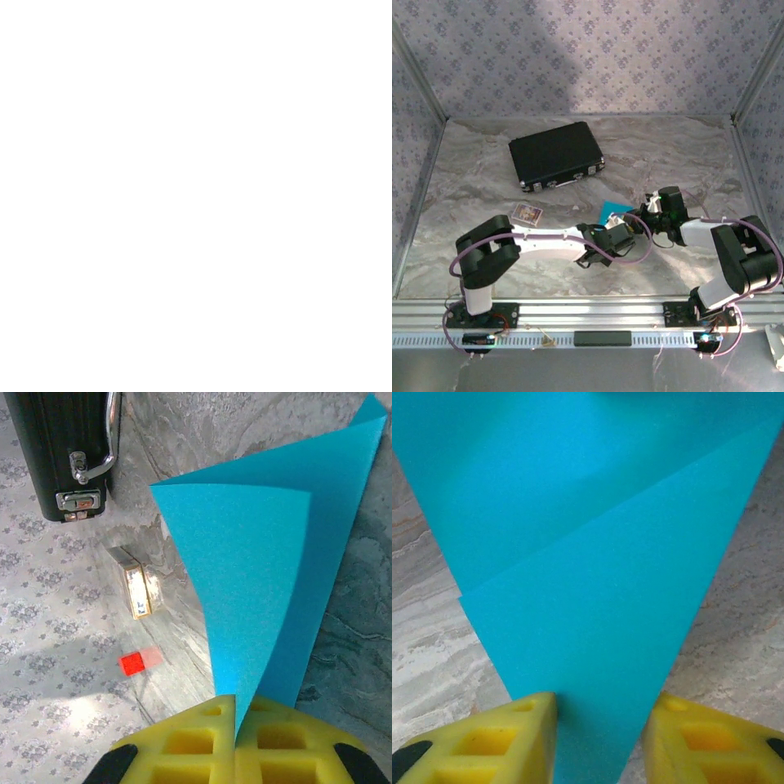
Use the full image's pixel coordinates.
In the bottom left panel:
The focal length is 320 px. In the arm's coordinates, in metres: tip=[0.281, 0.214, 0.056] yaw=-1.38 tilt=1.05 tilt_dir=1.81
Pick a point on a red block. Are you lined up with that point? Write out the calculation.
Red block: pixel (133, 663)
Spot straight below the gripper: (337, 660)
Error right in the picture ≈ -0.355 m
Error up in the picture ≈ -0.257 m
Picture right, in the arm's axes = (cos(yaw), sin(yaw)) = (cos(-1.38), sin(-1.38)) = (0.190, -0.982)
Picture up, in the arm's axes = (-sin(yaw), cos(yaw)) = (0.982, 0.190)
Move = error right × picture right + error up × picture up = -0.355 × (0.190, -0.982) + (-0.257) × (0.982, 0.190) = (-0.320, 0.300) m
New position = tip + move = (0.281, 0.214) + (-0.320, 0.300) = (-0.039, 0.514) m
Length of the move = √((-0.320)² + 0.300²) = 0.439 m
Lined up (within 0.02 m)? 0.439 ≥ 0.02, so no
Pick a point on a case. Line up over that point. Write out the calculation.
Case: pixel (59, 450)
Spot straight below the gripper: (337, 660)
Error right in the picture ≈ -0.251 m
Error up in the picture ≈ 0.058 m
Picture right, in the arm's axes = (cos(yaw), sin(yaw)) = (cos(-1.38), sin(-1.38)) = (0.190, -0.982)
Picture up, in the arm's axes = (-sin(yaw), cos(yaw)) = (0.982, 0.190)
Move = error right × picture right + error up × picture up = -0.251 × (0.190, -0.982) + 0.058 × (0.982, 0.190) = (0.009, 0.258) m
New position = tip + move = (0.281, 0.214) + (0.009, 0.258) = (0.290, 0.472) m
Length of the move = √(0.009² + 0.258²) = 0.258 m
Lined up to begin with (within 0.02 m)? 0.258 ≥ 0.02, so no
